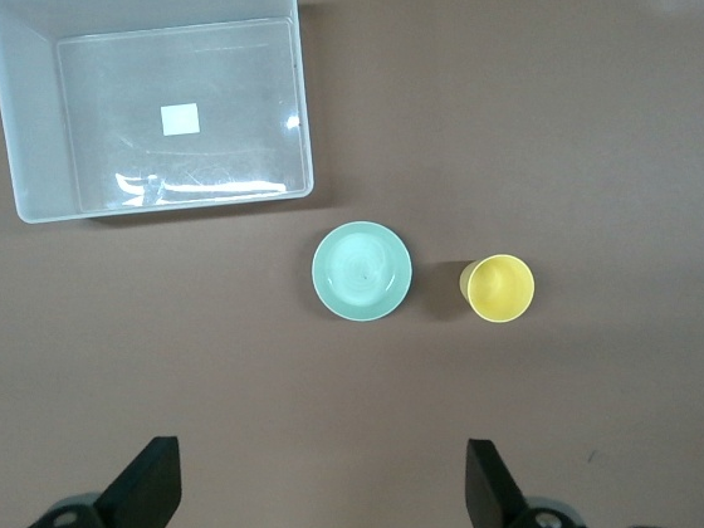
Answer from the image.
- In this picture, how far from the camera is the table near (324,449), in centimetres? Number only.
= 63.8
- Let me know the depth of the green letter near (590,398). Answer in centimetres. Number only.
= no green letter in this image
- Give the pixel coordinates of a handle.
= not in view
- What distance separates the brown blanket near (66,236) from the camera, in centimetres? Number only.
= not visible
